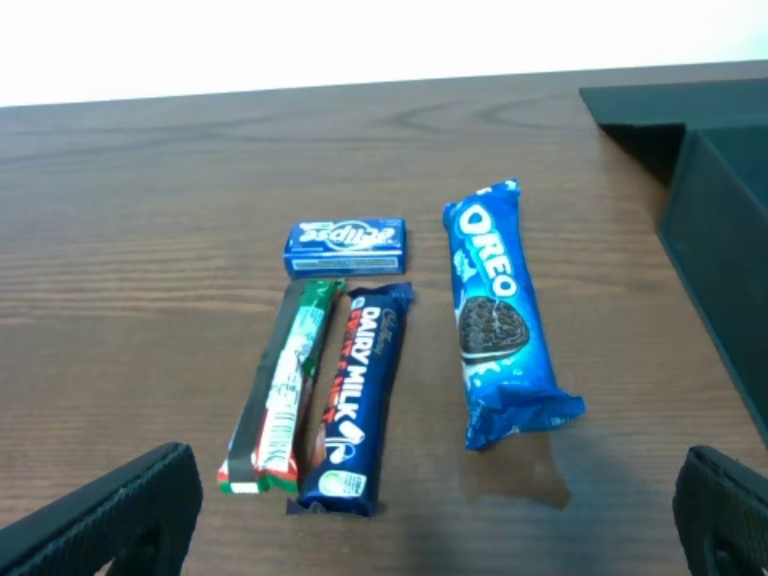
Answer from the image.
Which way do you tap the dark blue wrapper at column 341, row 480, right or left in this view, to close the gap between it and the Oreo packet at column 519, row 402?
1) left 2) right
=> 2
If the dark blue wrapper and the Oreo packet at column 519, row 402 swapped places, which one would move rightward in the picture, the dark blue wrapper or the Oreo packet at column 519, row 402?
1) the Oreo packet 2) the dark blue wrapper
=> 2
